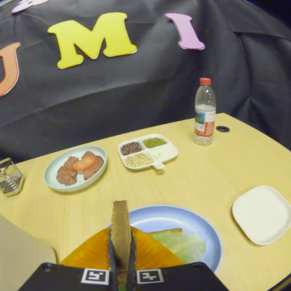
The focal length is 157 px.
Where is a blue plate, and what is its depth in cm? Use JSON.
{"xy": [173, 220], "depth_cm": 24.7}
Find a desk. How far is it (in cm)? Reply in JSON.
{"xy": [200, 176], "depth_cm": 34.5}
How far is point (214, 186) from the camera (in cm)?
30.9
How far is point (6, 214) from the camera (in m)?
0.33
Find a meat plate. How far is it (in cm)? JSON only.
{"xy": [76, 167], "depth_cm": 44.3}
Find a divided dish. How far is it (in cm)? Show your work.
Pixel: (148, 151)
Edges: (121, 159), (175, 147)
Span in the image = sqrt((175 - 121)^2 + (159 - 147)^2) = 55 px
Actual span ≈ 16.6 cm
Depth = focal length * actual span / span in the image = 157 * 16.6 / 55 = 47.4 cm
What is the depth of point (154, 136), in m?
0.54
